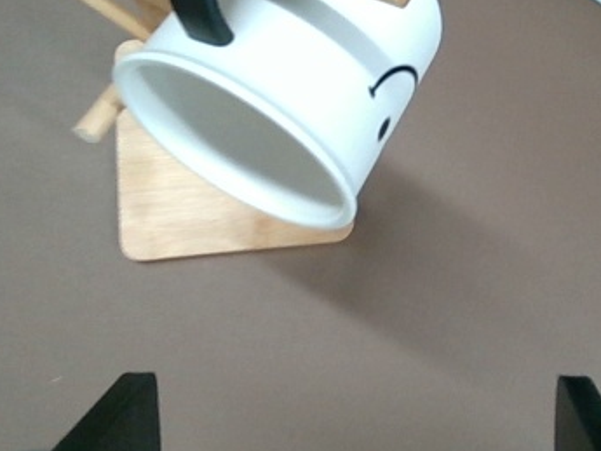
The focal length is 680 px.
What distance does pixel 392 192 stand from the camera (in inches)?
19.51

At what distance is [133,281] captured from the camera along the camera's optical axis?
49.0cm

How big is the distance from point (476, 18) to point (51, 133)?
329 millimetres

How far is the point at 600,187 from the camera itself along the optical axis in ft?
1.62

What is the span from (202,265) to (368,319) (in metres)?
0.12

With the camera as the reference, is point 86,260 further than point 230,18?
Yes

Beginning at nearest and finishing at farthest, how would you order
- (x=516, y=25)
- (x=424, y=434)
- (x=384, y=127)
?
(x=384, y=127) → (x=424, y=434) → (x=516, y=25)

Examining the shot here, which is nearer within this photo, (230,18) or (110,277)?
(230,18)

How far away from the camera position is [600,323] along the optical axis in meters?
0.48

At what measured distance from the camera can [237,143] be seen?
0.911 ft

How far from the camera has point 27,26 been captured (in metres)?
0.51

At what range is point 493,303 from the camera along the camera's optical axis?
0.48 meters

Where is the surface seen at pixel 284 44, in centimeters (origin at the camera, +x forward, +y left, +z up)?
(20.4, 0.5, 5.5)

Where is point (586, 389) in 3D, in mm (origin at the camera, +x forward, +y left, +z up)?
(136, -59, -34)

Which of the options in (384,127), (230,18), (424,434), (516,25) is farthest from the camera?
(516,25)

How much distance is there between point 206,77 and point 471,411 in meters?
0.36

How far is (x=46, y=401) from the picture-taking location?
0.48 meters

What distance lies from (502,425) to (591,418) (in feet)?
1.23

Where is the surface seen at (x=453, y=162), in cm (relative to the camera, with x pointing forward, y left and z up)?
(49.8, -11.6, 4.7)

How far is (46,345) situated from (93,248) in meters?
0.07

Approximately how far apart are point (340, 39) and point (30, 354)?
1.190 feet

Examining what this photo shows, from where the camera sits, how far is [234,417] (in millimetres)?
478

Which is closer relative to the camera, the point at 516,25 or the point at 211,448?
the point at 211,448
